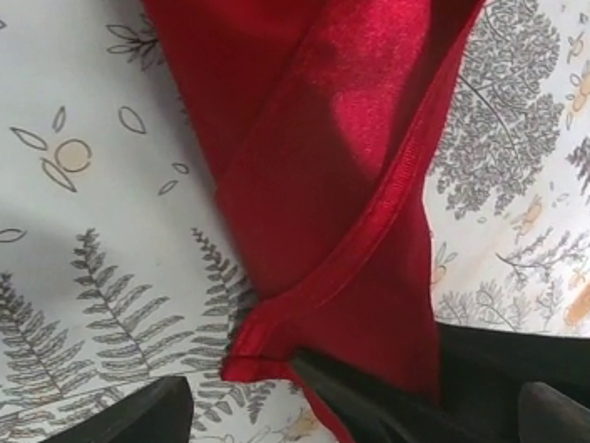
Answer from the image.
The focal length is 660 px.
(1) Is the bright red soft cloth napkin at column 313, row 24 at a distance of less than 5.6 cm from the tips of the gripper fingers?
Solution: No
